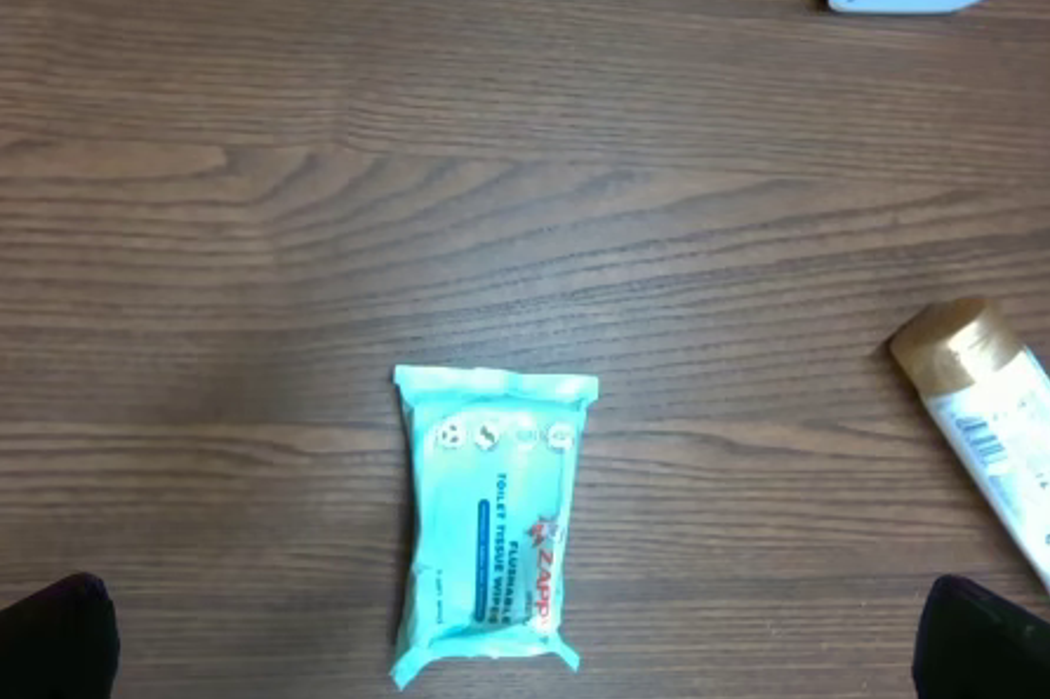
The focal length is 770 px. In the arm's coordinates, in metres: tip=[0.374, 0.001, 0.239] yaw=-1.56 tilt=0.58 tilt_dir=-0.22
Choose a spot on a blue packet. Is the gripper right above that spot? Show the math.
Blue packet: at (490, 417)
Where the gripper would land: (417, 488)
Error right in the picture ~ 0.029 m
Error up in the picture ~ 0.029 m
Picture right, in the arm's axes = (cos(yaw), sin(yaw)) = (cos(-1.56), sin(-1.56)) = (0.011, -1.000)
Picture up, in the arm's axes = (-sin(yaw), cos(yaw)) = (1.000, 0.011)
Move = error right * picture right + error up * picture up = 0.029 * (0.011, -1.000) + 0.029 * (1.000, 0.011) = (0.029, -0.029) m
Goal = tip + move = (0.374, 0.001) + (0.029, -0.029) = (0.403, -0.028) m
Distance to move = sqrt(0.029**2 + (-0.029)**2) = 0.041 m
Lined up (within 0.02 m)? 0.041 >= 0.02, so no
